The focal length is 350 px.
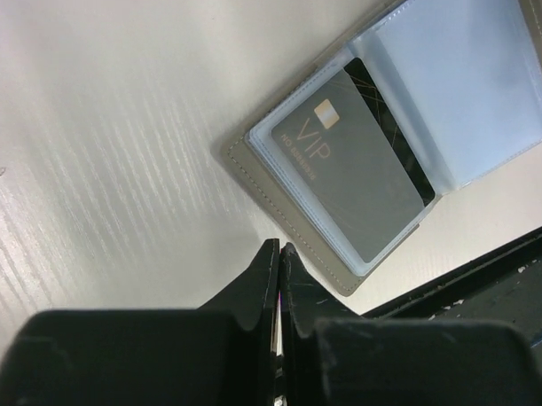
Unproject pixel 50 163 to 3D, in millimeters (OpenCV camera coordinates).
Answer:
(-82, -15, 129)

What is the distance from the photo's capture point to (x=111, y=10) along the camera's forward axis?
126 millimetres

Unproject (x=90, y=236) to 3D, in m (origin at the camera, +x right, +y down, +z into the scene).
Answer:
(-0.072, 0.013, 0.138)

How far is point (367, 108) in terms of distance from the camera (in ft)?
0.51

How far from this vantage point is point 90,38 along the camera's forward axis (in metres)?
0.13

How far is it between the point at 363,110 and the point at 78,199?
0.12 m

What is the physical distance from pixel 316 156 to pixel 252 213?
0.126ft

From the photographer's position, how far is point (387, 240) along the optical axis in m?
0.18

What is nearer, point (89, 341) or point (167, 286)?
point (89, 341)

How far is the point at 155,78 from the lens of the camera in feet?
0.45

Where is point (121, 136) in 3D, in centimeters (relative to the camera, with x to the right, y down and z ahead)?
(-5.8, -2.6, 13.5)

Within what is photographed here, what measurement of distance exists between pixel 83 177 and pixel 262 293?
8.9cm

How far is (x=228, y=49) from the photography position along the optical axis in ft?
0.47

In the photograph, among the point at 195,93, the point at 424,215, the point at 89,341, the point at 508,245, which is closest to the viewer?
the point at 89,341

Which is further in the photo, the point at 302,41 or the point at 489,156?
the point at 489,156

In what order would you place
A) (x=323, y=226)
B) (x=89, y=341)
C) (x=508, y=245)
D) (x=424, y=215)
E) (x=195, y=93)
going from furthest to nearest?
(x=508, y=245)
(x=424, y=215)
(x=323, y=226)
(x=195, y=93)
(x=89, y=341)

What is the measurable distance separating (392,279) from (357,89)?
0.352ft

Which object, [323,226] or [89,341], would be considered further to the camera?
[323,226]

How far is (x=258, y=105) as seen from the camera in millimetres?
151

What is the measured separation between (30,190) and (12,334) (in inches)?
2.30

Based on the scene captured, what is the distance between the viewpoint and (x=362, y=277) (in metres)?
0.18

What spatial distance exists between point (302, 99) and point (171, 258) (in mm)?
88

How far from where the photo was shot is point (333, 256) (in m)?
0.17
